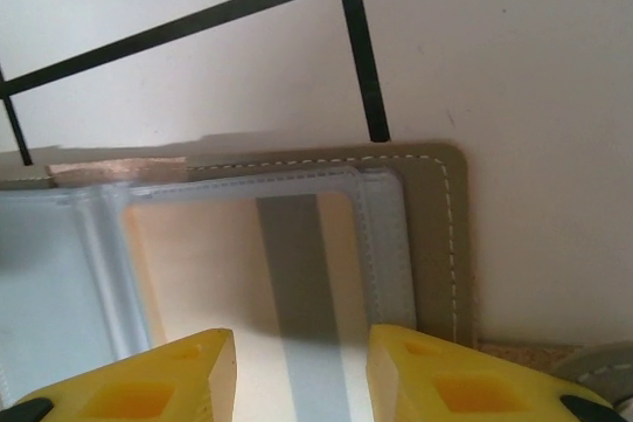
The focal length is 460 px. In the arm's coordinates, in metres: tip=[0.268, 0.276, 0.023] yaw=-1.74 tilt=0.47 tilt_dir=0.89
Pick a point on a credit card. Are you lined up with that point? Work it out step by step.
Credit card: pixel (200, 269)
Going straight down, the gripper lands at: (320, 326)
Offset right in the image ≈ -0.031 m
Offset up in the image ≈ 0.009 m
Image right, in the arm's axes = (cos(yaw), sin(yaw)) = (cos(-1.74), sin(-1.74)) = (-0.168, -0.986)
Image up, in the arm's axes = (-sin(yaw), cos(yaw)) = (0.986, -0.168)
Move = offset right × image right + offset up × image up = -0.031 × (-0.168, -0.986) + 0.009 × (0.986, -0.168) = (0.014, 0.029) m
Target = tip + move = (0.268, 0.276) + (0.014, 0.029) = (0.282, 0.305) m
Length of the move = √(0.014² + 0.029²) = 0.032 m
Lined up (within 0.02 m)? 0.032 ≥ 0.02, so no
